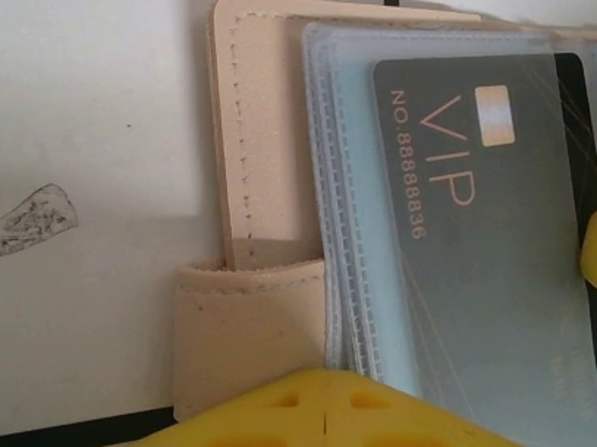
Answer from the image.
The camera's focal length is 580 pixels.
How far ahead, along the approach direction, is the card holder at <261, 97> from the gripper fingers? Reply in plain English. 1 in more.
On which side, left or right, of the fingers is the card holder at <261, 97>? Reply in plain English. Left, judging by the image.
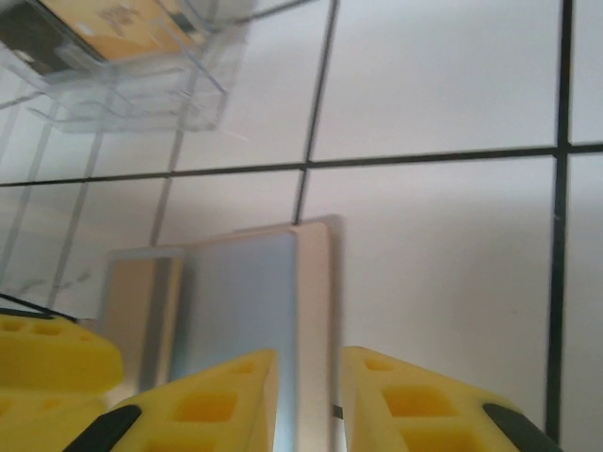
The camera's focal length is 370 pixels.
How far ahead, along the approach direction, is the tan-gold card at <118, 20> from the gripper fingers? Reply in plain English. 7 in more.
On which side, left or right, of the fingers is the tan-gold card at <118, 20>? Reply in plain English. Left, judging by the image.
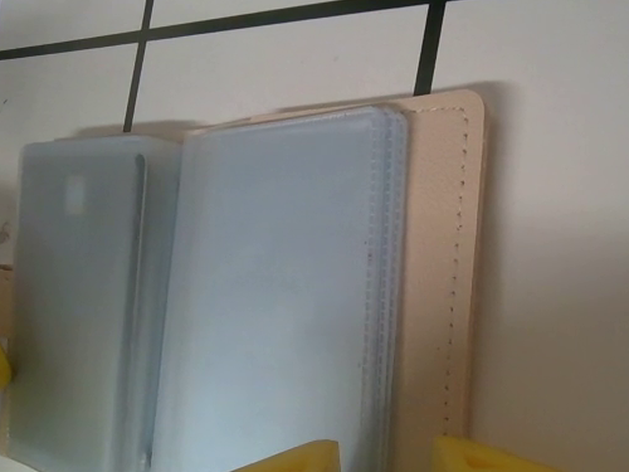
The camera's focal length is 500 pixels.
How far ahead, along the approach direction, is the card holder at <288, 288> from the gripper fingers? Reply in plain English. 1 in more.
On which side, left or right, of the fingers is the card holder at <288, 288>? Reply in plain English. Left, judging by the image.
